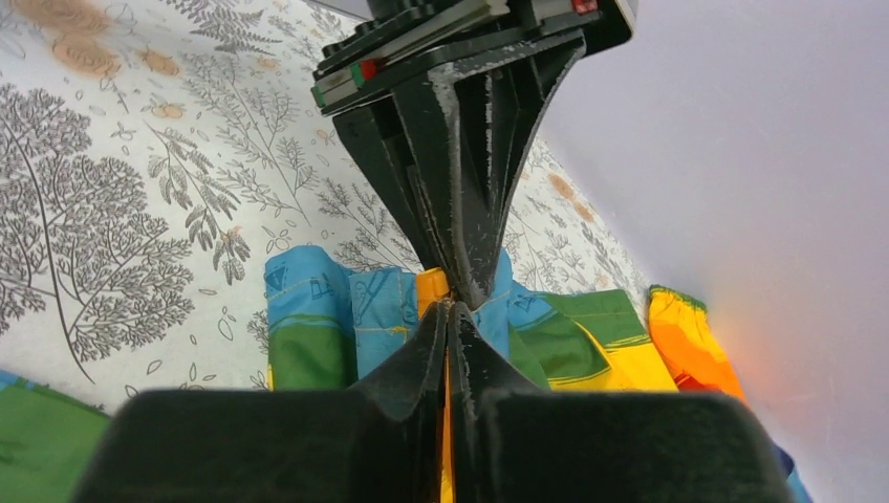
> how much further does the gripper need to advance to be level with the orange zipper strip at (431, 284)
Roughly 1.1 centimetres.
